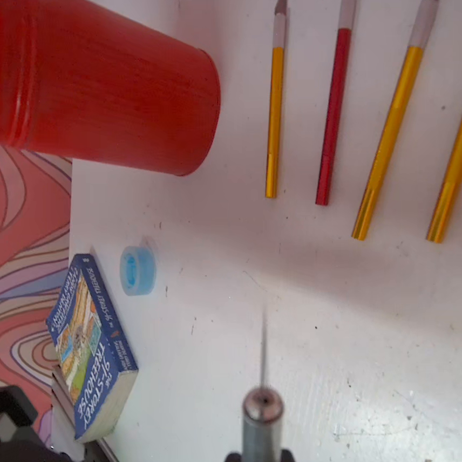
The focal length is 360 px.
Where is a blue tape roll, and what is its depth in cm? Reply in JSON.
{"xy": [137, 259], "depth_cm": 38.5}
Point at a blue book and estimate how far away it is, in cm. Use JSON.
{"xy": [98, 362], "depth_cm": 44.4}
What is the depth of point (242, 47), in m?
0.284
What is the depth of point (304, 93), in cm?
23.9
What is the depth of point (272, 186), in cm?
25.6
